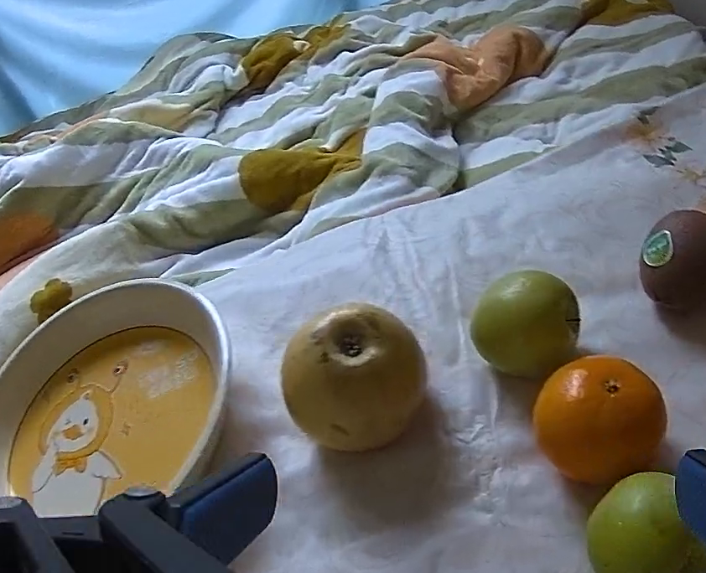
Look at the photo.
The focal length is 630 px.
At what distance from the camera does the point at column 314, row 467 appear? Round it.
Roughly 30cm.

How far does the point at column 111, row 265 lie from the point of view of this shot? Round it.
That's 76cm.

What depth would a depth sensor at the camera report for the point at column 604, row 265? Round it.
Its depth is about 34cm.

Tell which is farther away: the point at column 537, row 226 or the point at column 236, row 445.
the point at column 537, row 226

